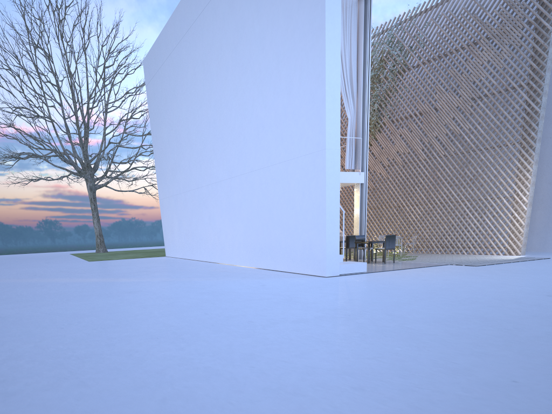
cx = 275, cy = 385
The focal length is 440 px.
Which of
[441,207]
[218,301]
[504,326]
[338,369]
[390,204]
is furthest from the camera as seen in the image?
[390,204]

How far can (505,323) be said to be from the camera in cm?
263

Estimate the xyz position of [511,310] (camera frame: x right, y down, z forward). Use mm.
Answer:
(1590, -506, 2990)

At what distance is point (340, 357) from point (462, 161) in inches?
348

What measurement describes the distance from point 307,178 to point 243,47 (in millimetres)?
2401

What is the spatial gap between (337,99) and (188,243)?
565cm

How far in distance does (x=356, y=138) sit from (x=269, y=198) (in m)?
2.21

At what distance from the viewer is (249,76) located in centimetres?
606

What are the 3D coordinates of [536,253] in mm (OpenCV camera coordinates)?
(4422, -2239, 7540)

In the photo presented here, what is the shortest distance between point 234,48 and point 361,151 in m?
2.37

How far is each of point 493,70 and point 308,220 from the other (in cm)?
441

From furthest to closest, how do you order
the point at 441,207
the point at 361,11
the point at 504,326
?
the point at 441,207 → the point at 361,11 → the point at 504,326

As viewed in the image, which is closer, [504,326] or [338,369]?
[338,369]

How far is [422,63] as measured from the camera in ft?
26.2

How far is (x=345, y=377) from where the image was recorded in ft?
5.95

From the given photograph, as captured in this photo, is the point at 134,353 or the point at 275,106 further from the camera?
the point at 275,106

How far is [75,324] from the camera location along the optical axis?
3162 mm

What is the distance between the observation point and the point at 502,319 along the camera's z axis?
2.72 m

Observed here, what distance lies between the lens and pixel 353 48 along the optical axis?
22.2ft

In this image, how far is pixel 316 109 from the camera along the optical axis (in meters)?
4.90

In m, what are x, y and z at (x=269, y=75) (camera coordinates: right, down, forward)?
(-0.08, -3.92, 5.61)

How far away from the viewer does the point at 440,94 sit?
25.3 feet
